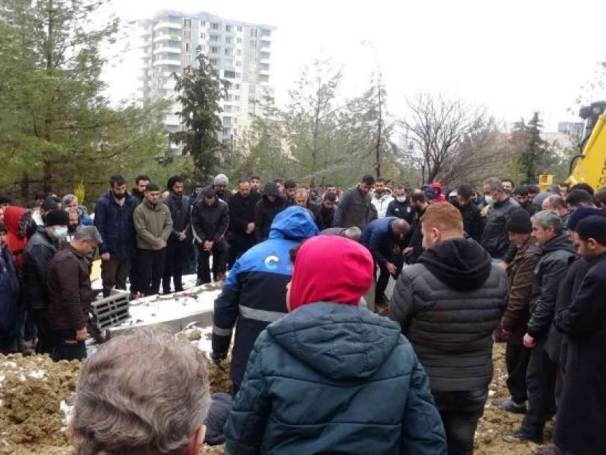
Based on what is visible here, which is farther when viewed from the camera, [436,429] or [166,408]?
[436,429]

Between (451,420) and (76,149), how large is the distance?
1542 centimetres

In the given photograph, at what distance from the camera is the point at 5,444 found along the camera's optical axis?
432 cm

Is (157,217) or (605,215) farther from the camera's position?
(157,217)

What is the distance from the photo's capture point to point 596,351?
425 cm

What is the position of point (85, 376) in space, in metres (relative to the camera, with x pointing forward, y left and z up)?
(1.54, 0.53, -0.36)

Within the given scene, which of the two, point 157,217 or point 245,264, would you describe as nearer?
point 245,264

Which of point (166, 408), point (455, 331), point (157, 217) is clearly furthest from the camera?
point (157, 217)

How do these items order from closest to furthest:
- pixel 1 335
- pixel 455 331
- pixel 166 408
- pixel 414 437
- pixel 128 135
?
pixel 166 408
pixel 414 437
pixel 455 331
pixel 1 335
pixel 128 135

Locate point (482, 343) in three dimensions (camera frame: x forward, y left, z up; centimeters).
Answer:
(389, -111, -72)

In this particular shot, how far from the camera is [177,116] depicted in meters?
34.7

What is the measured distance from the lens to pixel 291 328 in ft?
7.35

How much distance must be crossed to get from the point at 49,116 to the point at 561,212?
43.9ft

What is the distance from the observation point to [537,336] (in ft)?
17.0

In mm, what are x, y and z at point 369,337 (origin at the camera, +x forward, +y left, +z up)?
(2237, -235, -390)

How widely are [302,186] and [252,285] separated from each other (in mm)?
8091

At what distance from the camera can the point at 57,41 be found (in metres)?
17.5

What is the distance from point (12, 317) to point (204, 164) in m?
28.1

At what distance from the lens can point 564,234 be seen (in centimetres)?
546

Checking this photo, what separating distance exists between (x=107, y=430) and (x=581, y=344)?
3730 millimetres

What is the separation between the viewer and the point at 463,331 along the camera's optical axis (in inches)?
149

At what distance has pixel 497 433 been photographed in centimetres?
552

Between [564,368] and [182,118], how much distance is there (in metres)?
31.9
